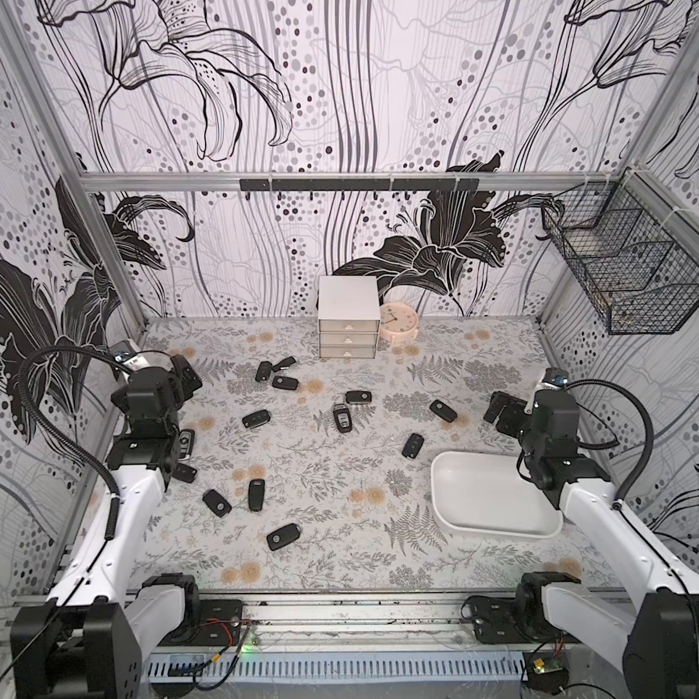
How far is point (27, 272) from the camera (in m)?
0.791
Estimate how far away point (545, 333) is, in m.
1.263
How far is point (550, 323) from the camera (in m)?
1.254
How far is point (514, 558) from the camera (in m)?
0.819
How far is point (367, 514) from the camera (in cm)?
88.0
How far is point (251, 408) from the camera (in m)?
1.044
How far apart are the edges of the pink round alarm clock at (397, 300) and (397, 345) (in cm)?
13.9
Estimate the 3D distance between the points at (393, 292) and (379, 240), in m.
0.180
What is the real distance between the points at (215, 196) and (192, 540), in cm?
74.8
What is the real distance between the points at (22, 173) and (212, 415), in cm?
61.4
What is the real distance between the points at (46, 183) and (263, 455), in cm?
71.7
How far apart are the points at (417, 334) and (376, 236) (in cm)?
29.4
